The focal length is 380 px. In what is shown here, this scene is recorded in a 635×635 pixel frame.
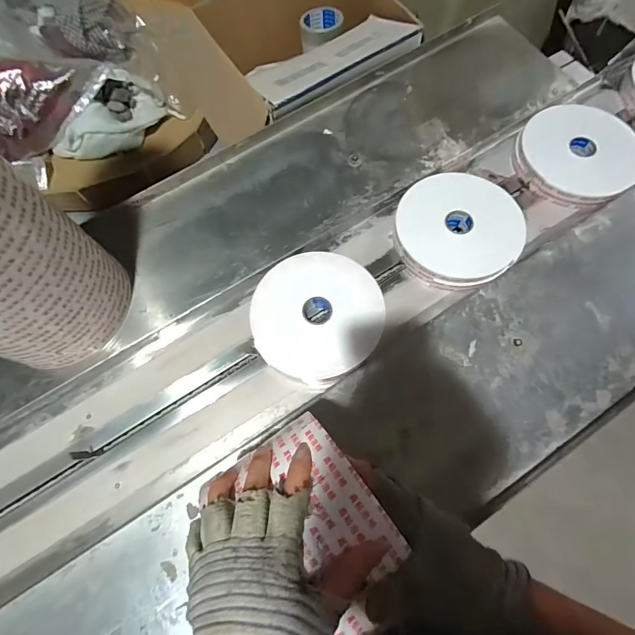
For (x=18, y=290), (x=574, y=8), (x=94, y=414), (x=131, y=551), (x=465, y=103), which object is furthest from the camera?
(x=574, y=8)

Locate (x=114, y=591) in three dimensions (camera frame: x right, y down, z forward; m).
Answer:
(-0.221, 0.298, 0.413)

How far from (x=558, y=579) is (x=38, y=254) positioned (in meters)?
1.537

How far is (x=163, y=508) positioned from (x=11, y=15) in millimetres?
1220

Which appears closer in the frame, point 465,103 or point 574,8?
point 465,103

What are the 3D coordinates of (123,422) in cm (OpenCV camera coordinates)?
(-26.3, 14.2, 51.3)

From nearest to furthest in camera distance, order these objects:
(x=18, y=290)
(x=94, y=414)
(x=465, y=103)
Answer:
(x=18, y=290) → (x=94, y=414) → (x=465, y=103)

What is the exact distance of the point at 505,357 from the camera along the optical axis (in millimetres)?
493

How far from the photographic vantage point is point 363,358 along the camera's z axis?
19.96 inches

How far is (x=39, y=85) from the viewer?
0.778 metres

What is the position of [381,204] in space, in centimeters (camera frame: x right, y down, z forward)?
(10.1, -17.7, 59.2)

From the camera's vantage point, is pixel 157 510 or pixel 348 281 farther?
pixel 348 281

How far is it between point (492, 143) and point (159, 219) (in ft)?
1.812

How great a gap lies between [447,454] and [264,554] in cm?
28.7

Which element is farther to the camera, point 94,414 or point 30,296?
point 94,414

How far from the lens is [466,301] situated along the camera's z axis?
1.714 ft

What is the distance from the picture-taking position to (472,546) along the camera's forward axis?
0.303 metres

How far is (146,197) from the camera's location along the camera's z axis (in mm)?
594

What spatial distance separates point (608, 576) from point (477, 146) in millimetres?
1349

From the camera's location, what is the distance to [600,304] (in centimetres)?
51.0

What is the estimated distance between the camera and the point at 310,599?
240 millimetres

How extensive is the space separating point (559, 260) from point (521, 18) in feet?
2.023

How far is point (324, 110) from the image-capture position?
0.642 m
